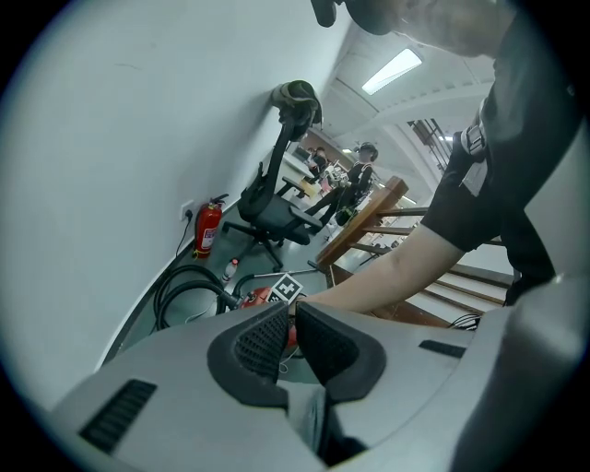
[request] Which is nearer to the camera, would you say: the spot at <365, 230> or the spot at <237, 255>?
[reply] The spot at <237, 255>.
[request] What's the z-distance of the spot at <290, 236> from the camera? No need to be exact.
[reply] 102cm.
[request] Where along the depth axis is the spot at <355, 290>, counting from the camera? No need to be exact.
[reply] 30cm.
